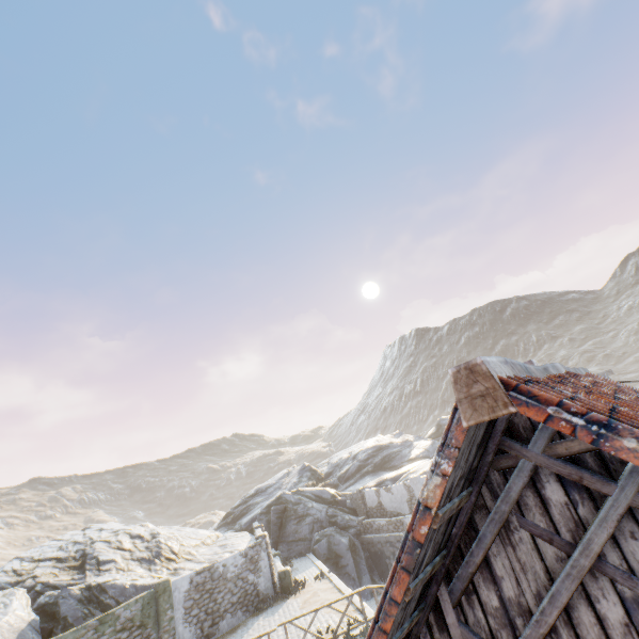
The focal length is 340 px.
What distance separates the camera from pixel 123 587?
1683cm

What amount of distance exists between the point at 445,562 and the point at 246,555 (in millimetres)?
20630

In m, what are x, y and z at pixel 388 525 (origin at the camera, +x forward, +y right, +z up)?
(25.24, 5.20, -15.44)

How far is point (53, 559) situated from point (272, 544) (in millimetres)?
14842

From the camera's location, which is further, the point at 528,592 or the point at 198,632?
the point at 198,632

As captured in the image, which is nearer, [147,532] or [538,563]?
[538,563]

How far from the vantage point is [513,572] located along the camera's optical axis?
2.21 meters

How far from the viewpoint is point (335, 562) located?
25.4 meters

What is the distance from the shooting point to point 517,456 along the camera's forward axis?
2244 mm

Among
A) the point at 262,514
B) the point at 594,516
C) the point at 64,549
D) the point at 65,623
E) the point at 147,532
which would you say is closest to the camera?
the point at 594,516

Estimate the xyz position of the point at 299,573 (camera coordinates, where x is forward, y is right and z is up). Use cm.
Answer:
(2239, -128, -1675)

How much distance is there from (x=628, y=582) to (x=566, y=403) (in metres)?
1.18

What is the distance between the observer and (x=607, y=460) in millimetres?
1965

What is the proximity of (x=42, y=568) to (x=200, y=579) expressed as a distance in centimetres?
1083

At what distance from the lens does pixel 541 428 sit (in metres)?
2.17

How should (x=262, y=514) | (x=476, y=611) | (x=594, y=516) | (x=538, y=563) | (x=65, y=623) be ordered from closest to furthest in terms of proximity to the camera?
(x=594, y=516), (x=538, y=563), (x=476, y=611), (x=65, y=623), (x=262, y=514)

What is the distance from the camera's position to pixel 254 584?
60.9ft

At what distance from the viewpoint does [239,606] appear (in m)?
17.5

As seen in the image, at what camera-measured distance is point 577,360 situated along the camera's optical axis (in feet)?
254

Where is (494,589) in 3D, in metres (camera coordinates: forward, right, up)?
(2.27, 1.18, -1.83)

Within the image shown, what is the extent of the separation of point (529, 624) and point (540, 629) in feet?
0.21

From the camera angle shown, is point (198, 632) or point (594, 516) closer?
point (594, 516)

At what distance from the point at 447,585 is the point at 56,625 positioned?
21.4 meters
